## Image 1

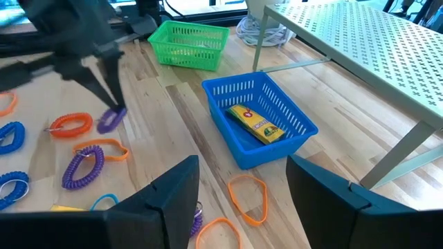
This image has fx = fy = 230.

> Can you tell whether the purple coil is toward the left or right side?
left
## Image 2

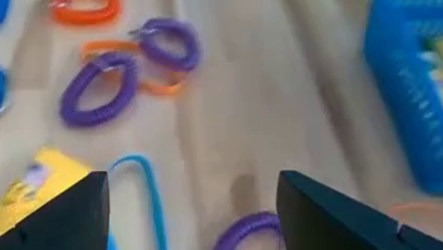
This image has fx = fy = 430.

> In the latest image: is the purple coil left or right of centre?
left
